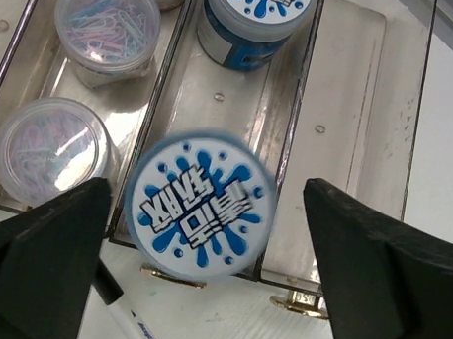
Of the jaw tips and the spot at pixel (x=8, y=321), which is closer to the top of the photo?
The jaw tips are nearer the top of the photo than the spot at pixel (x=8, y=321).

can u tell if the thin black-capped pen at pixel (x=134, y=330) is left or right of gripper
Should be left.

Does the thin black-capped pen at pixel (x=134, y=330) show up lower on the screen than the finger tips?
Yes.

